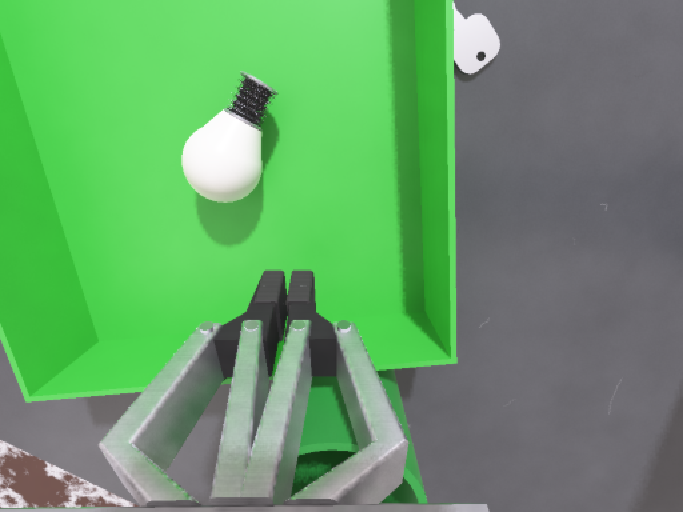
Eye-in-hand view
Input: how far the tray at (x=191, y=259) from gripper fingers
(in inches)
Output: 2.4
Input: how far the bulb from gripper fingers
(in inches)
Output: 2.5
Input: how far the key from gripper fingers
(in inches)
Output: 5.3
Input: how far the spot at (x=38, y=216) from gripper fingers
(in inches)
Output: 4.7
Input: how far the spot at (x=168, y=231) from gripper fingers
(in inches)
Output: 2.8
